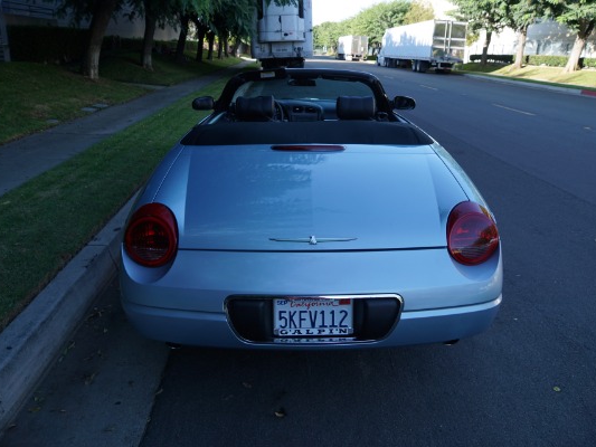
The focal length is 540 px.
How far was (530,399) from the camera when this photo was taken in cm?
276

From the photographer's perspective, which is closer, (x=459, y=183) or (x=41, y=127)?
(x=459, y=183)

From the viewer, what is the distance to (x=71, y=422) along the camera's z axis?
8.42 ft

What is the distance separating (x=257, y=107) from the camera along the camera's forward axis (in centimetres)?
393

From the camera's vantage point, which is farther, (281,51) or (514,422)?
(281,51)

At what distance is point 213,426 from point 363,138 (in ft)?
5.81

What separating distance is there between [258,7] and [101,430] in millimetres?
21496

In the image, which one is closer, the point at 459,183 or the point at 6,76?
the point at 459,183

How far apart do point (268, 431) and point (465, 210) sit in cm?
141

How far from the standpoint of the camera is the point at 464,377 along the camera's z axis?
2970 mm

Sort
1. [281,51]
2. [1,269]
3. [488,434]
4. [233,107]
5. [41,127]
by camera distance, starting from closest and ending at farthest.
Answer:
1. [488,434]
2. [1,269]
3. [233,107]
4. [41,127]
5. [281,51]

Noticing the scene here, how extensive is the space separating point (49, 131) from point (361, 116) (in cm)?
786

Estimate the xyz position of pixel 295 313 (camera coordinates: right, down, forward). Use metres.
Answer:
(-0.01, 0.41, 2.45)

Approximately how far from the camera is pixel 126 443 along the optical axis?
2.44m

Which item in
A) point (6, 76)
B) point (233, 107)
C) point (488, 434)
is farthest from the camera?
point (6, 76)

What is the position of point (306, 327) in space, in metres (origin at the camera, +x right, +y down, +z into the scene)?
(0.04, 0.48, 2.47)

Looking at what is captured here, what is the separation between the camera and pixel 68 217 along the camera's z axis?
4977mm

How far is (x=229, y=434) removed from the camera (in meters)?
2.49

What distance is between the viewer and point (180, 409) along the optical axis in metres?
2.68

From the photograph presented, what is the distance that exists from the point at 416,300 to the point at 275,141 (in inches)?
48.7

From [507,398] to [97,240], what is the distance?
10.7 feet

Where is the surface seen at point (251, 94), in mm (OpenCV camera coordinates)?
(-549, -1510, 6283)

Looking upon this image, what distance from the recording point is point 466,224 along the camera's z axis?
2.58m
